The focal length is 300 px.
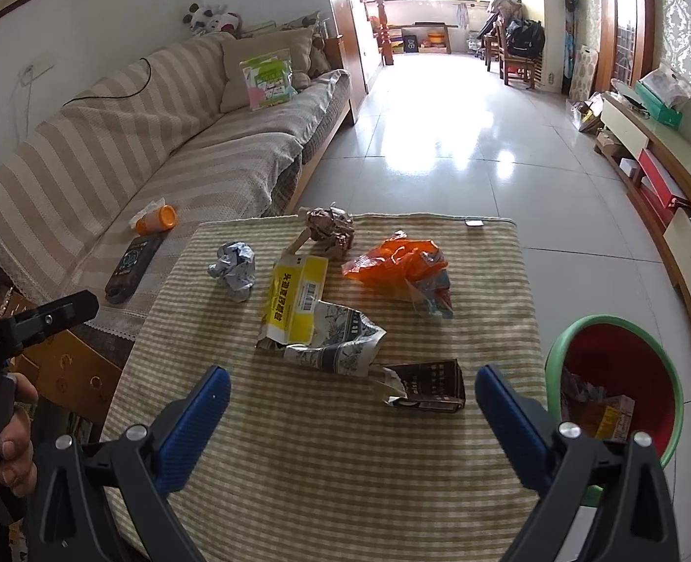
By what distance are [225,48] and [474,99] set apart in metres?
1.727

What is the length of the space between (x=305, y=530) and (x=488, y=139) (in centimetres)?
175.2

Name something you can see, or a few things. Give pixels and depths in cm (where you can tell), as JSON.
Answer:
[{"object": "flattened yellow carton", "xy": [297, 298], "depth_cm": 33.7}, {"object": "crumpled grey paper ball", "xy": [234, 269], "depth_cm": 37.2}, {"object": "desk", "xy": [336, 490], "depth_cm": 22.6}, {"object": "green-rimmed red bin", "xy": [621, 367]}, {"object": "dark brown flattened box", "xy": [429, 387], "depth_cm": 26.3}, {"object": "brown paper wad", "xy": [331, 225], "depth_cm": 37.5}]

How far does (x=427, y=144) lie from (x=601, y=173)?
99.7 centimetres

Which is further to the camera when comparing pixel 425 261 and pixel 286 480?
pixel 425 261

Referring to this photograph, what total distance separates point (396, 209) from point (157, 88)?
43.89 inches

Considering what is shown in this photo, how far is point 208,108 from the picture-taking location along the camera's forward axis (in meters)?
1.163

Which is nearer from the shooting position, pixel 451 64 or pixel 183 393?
pixel 183 393

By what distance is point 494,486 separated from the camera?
0.198m

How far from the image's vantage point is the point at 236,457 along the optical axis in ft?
0.845

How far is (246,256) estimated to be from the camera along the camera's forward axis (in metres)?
0.380

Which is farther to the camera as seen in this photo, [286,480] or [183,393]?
[183,393]

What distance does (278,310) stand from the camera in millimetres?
331

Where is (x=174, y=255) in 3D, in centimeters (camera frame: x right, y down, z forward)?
(-36.6, -5.4, 57.3)

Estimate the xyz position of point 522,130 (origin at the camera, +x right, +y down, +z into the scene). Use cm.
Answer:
(106.1, -91.3, 143.0)

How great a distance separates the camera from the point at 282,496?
22.8cm

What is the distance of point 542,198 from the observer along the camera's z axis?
1.040 metres

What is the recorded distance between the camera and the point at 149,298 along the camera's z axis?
1.662 ft
